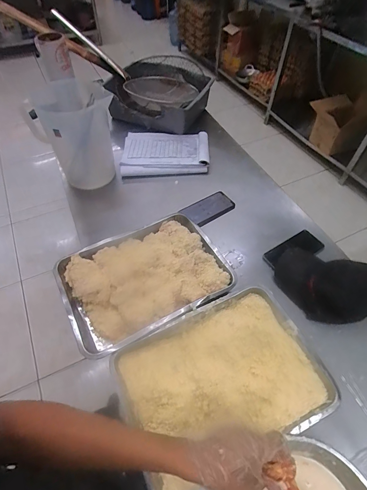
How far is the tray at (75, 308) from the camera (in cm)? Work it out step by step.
Opposite edges: (69, 322), (217, 248)
Physical span ≈ 40.5 cm
Span in pixels = sqrt((217 - 69)^2 + (322 - 248)^2) = 165 px
Focal length ≈ 280 px
Depth = focal length * physical span / span in pixels = 280 * 40.5 / 165 = 68.7 cm
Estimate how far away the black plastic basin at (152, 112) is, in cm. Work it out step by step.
Opposite edges: (103, 85), (212, 85)
Physical span ≈ 43.9 cm
Span in pixels = 212 - 103 = 109 px
Depth = focal length * physical span / span in pixels = 280 * 43.9 / 109 = 112.8 cm
